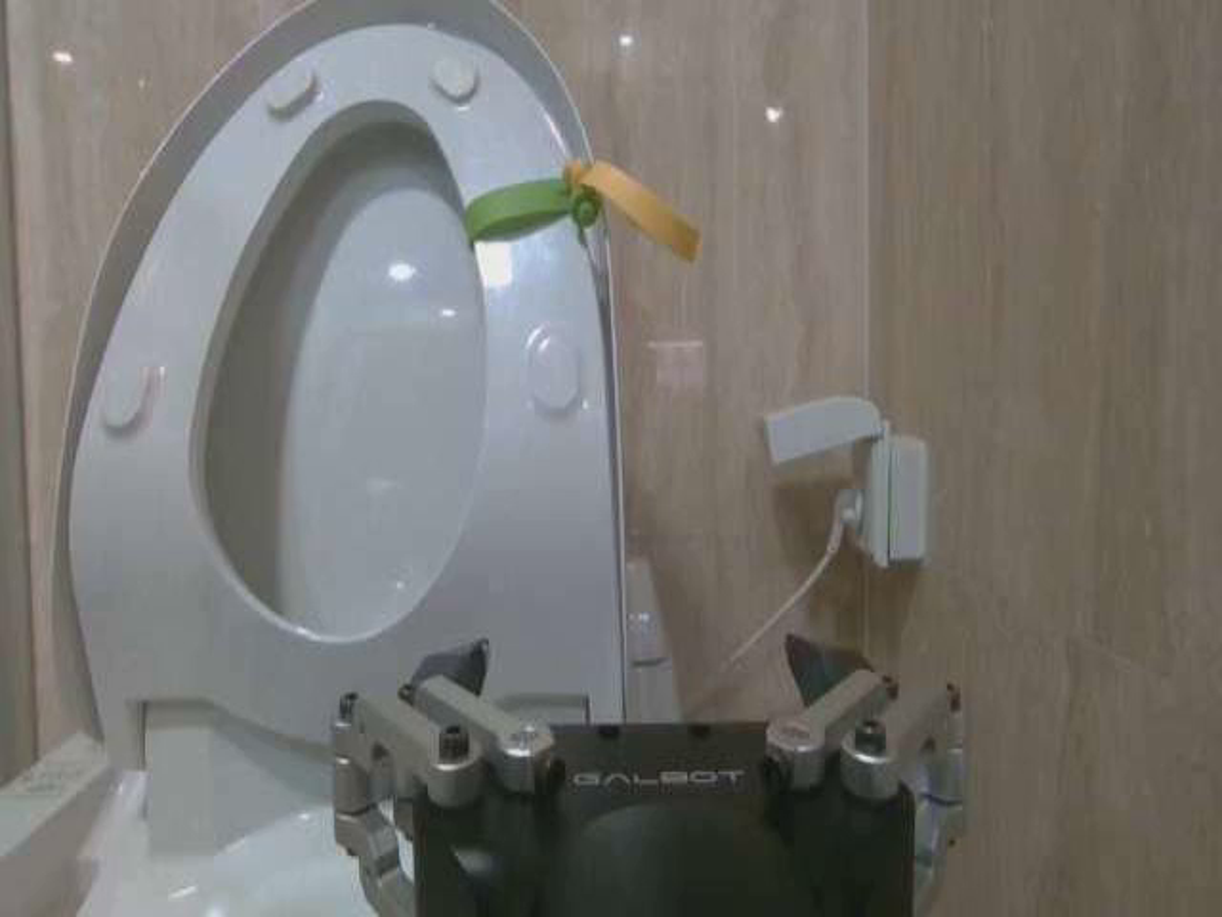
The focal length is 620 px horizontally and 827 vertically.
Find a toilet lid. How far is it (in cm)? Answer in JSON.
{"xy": [340, 463], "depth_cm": 49.5}
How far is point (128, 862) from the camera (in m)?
0.449
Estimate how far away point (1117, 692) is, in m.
0.378
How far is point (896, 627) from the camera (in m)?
0.701
